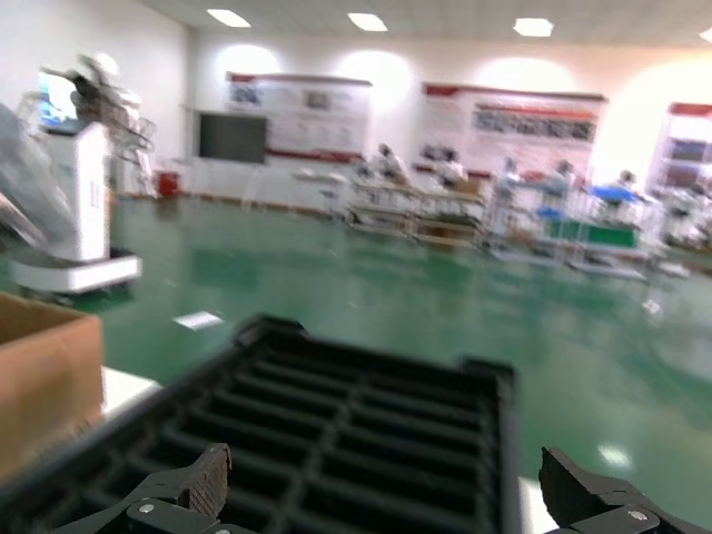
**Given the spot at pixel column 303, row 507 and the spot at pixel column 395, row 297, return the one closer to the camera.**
Going with the spot at pixel column 303, row 507.

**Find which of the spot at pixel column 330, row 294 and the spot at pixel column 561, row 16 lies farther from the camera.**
The farther one is the spot at pixel column 561, row 16.

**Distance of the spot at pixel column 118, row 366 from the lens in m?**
2.16 meters.

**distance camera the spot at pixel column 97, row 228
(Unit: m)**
About 2.96 meters.

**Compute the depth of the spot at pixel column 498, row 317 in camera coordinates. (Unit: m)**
I'd say 3.81 meters.

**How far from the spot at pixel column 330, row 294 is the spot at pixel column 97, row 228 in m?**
About 1.83 meters, straight-line.

